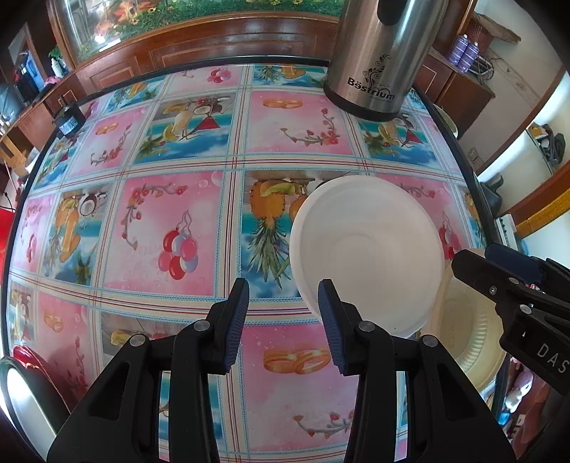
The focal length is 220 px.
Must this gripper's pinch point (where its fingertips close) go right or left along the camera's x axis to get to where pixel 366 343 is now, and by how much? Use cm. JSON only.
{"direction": "right", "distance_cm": 3.1}

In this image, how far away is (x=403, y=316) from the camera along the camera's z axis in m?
0.141

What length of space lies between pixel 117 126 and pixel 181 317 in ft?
0.993

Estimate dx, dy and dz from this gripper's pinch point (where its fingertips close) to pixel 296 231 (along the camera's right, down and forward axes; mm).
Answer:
(10, -36, 15)

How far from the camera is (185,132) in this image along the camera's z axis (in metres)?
0.233

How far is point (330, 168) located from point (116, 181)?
0.250 m

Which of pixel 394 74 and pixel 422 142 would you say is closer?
pixel 394 74

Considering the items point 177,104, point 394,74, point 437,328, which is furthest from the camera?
point 177,104

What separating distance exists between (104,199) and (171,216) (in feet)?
0.342

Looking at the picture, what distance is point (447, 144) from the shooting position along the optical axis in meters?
0.266

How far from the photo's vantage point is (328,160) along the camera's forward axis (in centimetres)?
22.5

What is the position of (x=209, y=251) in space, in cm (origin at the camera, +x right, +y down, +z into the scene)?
(-6.2, 1.6, 18.1)

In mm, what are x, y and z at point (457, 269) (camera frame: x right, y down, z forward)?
(110, 23, 104)

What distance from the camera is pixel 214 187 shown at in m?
0.205

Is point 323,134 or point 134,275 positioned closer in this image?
point 134,275

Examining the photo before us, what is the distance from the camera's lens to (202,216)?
19.2 cm

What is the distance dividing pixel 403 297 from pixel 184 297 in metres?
0.186

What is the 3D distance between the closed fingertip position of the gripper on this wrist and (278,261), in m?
0.052

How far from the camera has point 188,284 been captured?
0.553ft

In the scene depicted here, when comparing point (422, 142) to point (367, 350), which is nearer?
point (367, 350)

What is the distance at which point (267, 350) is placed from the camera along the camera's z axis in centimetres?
15.4

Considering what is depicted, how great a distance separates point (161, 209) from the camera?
19.2 cm

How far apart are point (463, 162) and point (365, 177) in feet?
0.807

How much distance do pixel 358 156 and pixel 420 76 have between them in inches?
43.25

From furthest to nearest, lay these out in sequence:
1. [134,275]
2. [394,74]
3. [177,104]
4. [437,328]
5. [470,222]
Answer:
1. [177,104]
2. [470,222]
3. [394,74]
4. [134,275]
5. [437,328]

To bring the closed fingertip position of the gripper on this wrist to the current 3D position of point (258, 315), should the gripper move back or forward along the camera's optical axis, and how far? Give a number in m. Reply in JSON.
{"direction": "forward", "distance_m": 0.034}

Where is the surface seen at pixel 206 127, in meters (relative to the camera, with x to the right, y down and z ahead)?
(-0.094, -0.129, 0.236)
